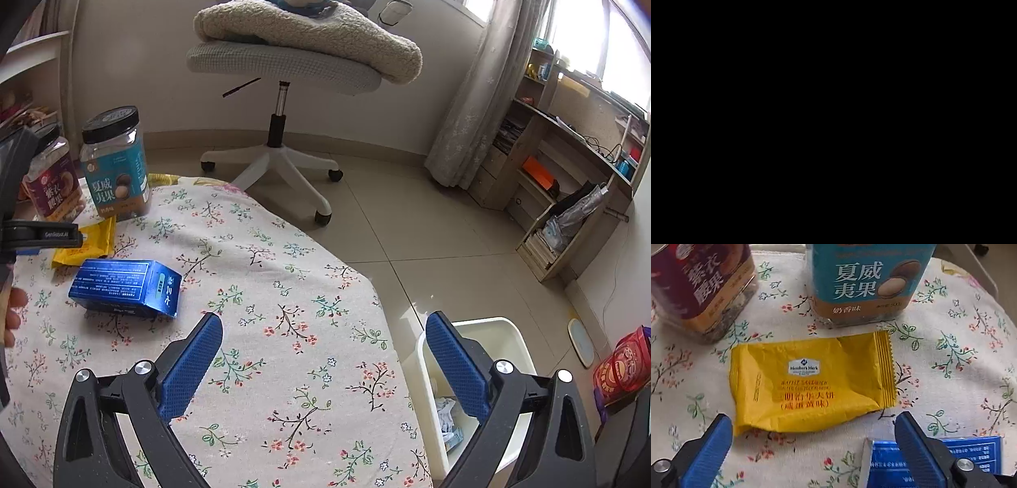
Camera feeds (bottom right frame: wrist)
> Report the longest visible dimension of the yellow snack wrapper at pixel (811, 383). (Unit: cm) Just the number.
12.4
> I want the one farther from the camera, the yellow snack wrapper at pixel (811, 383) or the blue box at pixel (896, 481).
yellow snack wrapper
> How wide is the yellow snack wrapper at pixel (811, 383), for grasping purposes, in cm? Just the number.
7.0
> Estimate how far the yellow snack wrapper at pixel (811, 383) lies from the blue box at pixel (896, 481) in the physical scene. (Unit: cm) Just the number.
9.2
